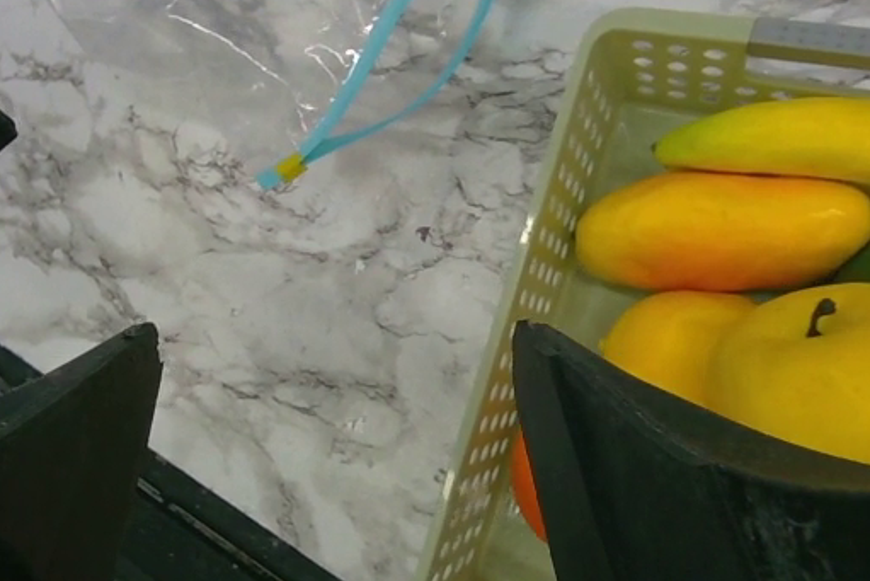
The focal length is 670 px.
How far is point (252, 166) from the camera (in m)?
0.461
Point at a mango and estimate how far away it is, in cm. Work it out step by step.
Location: (686, 229)
Edge pixels: (726, 174), (726, 290)
Span in pixels = 290 - 174 = 116 px
Physical span ≈ 5.0 cm
Distance = focal length * physical span / span in pixels = 670 * 5.0 / 116 = 28.9 cm
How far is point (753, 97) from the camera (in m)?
0.302
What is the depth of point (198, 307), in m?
0.464
